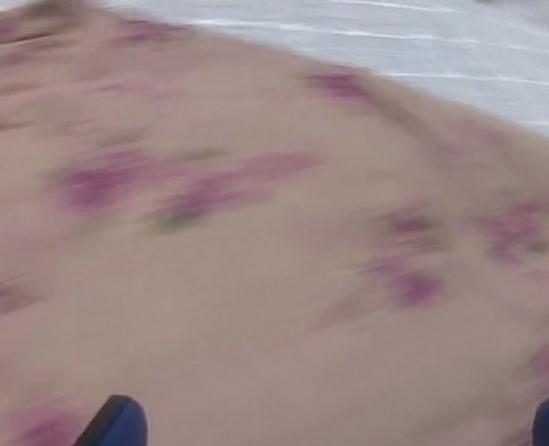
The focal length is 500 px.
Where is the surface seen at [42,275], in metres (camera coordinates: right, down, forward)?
(-0.090, 0.018, 0.181)

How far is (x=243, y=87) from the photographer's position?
28.5cm

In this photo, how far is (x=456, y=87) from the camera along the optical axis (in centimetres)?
43.1

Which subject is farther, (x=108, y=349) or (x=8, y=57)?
(x=8, y=57)

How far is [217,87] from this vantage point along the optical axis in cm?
28.0

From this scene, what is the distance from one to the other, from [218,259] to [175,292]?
0.024 meters

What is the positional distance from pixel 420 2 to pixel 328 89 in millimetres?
343

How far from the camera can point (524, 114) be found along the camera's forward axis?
43.5cm

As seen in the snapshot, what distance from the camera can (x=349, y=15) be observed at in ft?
1.571

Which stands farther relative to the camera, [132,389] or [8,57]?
[8,57]

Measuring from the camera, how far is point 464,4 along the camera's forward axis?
580 millimetres

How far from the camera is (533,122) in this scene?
0.429m

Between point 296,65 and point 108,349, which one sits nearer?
point 108,349

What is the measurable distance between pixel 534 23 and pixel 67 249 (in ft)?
2.222

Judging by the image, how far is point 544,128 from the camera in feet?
1.410

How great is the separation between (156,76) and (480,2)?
1.678ft

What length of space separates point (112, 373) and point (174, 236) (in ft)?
0.210

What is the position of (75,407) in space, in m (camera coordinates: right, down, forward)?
(-0.068, 0.059, 0.151)

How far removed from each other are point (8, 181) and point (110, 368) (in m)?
0.103

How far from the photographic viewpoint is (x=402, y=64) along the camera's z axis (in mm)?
435

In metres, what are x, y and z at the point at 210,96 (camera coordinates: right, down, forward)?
(-0.036, -0.070, 0.273)
